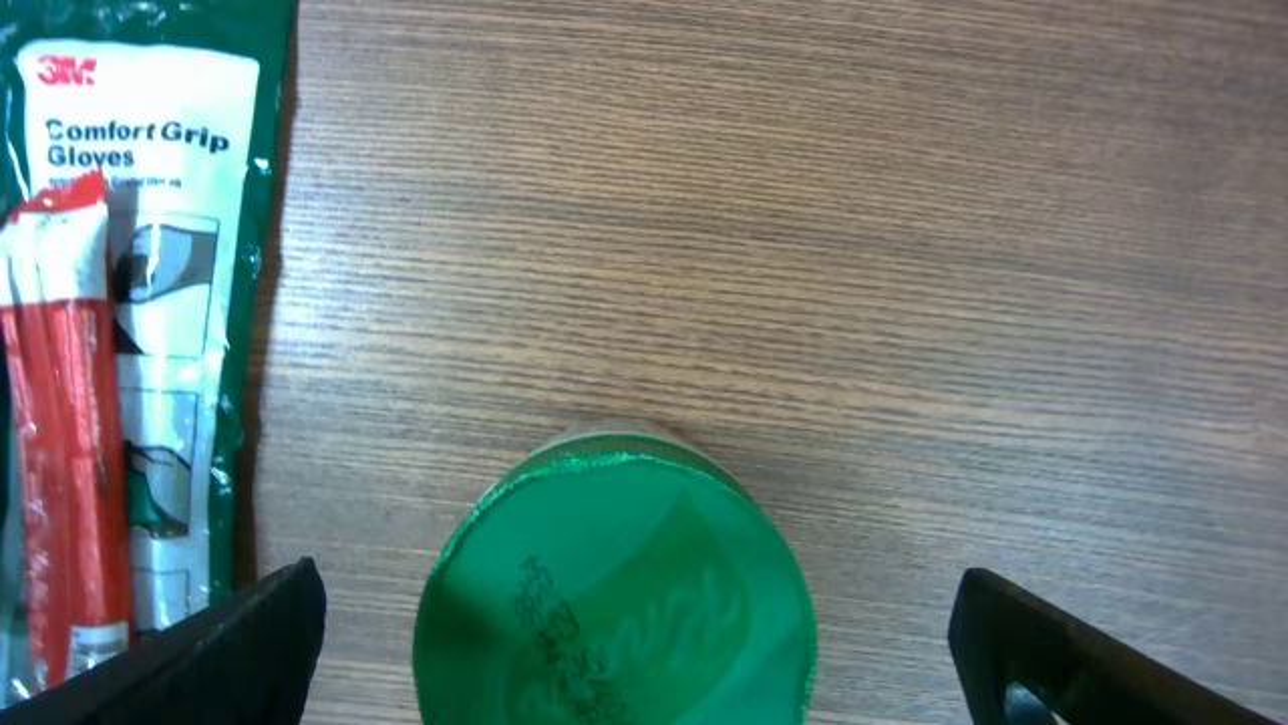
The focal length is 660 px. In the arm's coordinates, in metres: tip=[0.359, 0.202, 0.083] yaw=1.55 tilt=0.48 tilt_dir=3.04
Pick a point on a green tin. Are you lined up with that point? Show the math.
Green tin: pixel (618, 611)
Going straight down, the gripper lands at: (635, 596)
Gap right in the picture ≈ -0.002 m
Gap up in the picture ≈ -0.002 m
Picture right, in the arm's axes = (cos(yaw), sin(yaw)) = (cos(1.55), sin(1.55)) = (0.021, 1.000)
Picture up, in the arm's axes = (-sin(yaw), cos(yaw)) = (-1.000, 0.021)
Move = gap right × picture right + gap up × picture up = -0.002 × (0.021, 1.000) + (-0.002) × (-1.000, 0.021) = (0.002, -0.002) m
New position = tip + move = (0.359, 0.202) + (0.002, -0.002) = (0.361, 0.200) m
Distance to move = √(0.002² + (-0.002)²) = 0.003 m
Lined up (within 0.02 m)? 0.003 < 0.02, so yes
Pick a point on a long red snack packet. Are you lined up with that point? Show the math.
Long red snack packet: pixel (55, 303)
Going straight down, the gripper lands at: (635, 596)
Gap right in the picture ≈ -0.146 m
Gap up in the picture ≈ 0.052 m
Picture right, in the arm's axes = (cos(yaw), sin(yaw)) = (cos(1.55), sin(1.55)) = (0.021, 1.000)
Picture up, in the arm's axes = (-sin(yaw), cos(yaw)) = (-1.000, 0.021)
Move = gap right × picture right + gap up × picture up = -0.146 × (0.021, 1.000) + 0.052 × (-1.000, 0.021) = (-0.055, -0.145) m
New position = tip + move = (0.359, 0.202) + (-0.055, -0.145) = (0.304, 0.057) m
Distance to move = √((-0.055)² + (-0.145)²) = 0.155 m
Lined up (within 0.02 m)? 0.155 ≥ 0.02, so no
